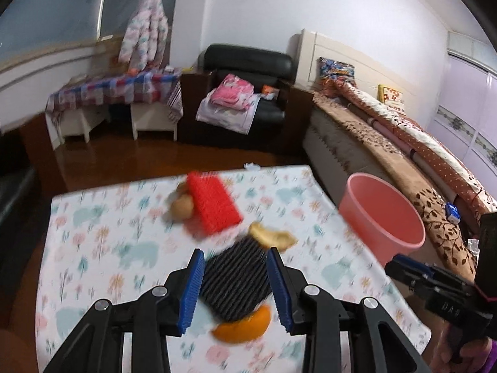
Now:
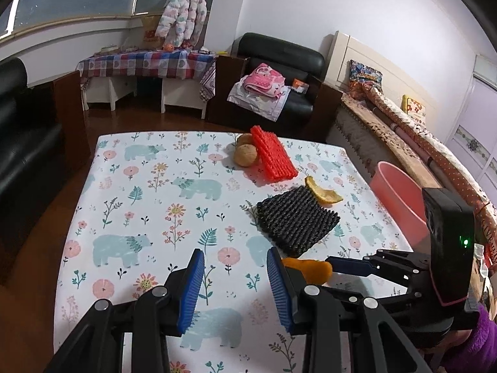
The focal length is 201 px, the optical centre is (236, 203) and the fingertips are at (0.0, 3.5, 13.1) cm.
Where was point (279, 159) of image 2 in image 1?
[220, 206]
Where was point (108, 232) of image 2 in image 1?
[65, 306]
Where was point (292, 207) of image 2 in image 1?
[231, 267]
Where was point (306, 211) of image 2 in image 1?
[247, 269]
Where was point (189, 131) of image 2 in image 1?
[131, 185]
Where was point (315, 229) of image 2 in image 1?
[255, 292]
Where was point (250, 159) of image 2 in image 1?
[185, 214]
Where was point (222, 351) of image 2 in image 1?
out of view
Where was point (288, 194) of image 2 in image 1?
[226, 252]
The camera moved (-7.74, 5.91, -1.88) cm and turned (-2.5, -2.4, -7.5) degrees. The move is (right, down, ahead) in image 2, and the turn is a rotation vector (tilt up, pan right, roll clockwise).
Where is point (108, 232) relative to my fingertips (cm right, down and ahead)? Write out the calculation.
Same point in image 1: (65, 306)
Lens distortion: too large to triangulate
Depth: about 18.4 cm
Right of the camera: about -13.9 cm
Down from the camera: about 3.1 cm
Offset = (right, down, depth) - fingertips = (-13.9, 3.1, 18.4) - (0.0, 3.5, 13.1) = (-13.9, -0.4, 5.3) cm
Between the fingers? no
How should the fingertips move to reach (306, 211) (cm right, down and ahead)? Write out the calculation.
Same point in image 1: (247, 269)
Lens distortion: small
Without the rotation = (247, 269) rotated by (2.5, 2.4, 7.5) degrees = (247, 261)
Shift in x = 247 - 306 = -59 px
Pixels from centre = 247 - 236 = 11 px
Depth = (focal length * move right - pixels from centre * move ahead) / shift = (201 * (-7.74) - 11 * (-1.88)) / (-59) = (-1555.74 - (-20.68)) / (-59) = -1535.06 / (-59) = 26.0 cm
Right of the camera: about 9.5 cm
Down from the camera: about 1.1 cm
Offset = (right, down, depth) - fingertips = (9.5, 1.1, 26.0) - (0.0, 3.5, 13.1) = (9.5, -2.4, 12.9) cm
Between the fingers? no
